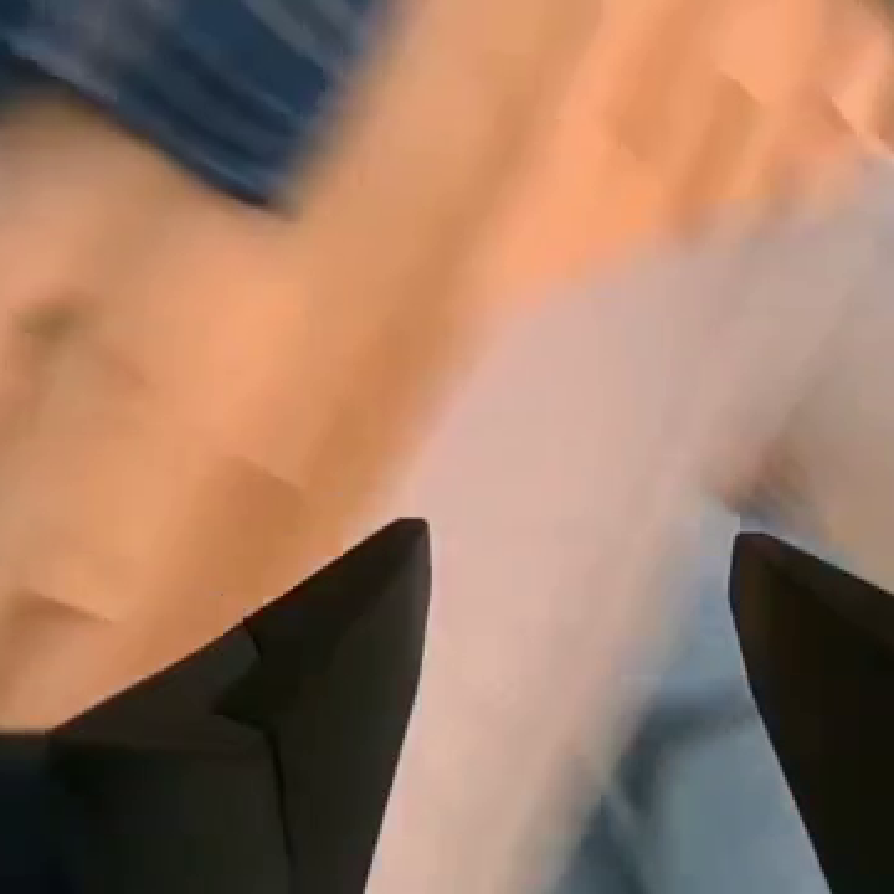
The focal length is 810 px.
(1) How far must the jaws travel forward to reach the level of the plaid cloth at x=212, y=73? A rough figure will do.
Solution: Approximately 27 cm.
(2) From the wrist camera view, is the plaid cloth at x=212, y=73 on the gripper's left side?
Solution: Yep.
